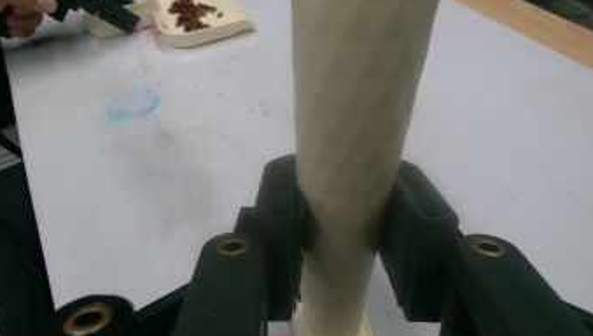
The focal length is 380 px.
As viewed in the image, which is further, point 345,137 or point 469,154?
point 469,154

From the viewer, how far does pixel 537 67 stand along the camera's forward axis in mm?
371

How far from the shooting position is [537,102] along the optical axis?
340 mm

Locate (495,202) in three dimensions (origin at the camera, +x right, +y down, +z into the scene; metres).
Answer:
(0.147, 0.025, 0.275)

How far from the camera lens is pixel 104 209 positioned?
29.9 centimetres

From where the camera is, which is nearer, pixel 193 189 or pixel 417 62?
pixel 417 62

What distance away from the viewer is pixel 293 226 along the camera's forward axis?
77mm

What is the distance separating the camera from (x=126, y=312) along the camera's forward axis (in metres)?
0.060

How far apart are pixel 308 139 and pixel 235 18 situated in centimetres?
43.9

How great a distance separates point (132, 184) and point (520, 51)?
39.8 centimetres

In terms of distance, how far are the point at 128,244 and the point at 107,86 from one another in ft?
0.660

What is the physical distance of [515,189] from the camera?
281 mm

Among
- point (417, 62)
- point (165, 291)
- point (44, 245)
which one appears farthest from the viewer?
point (44, 245)

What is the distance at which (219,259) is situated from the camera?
6.7cm

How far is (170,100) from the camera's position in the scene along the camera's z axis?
1.245 ft

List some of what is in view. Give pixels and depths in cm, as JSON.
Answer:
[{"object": "dustpan", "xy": [200, 11], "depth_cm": 48.2}]

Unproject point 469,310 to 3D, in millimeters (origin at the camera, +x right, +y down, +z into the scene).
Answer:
(29, 24, 62)

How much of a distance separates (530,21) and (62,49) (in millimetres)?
561
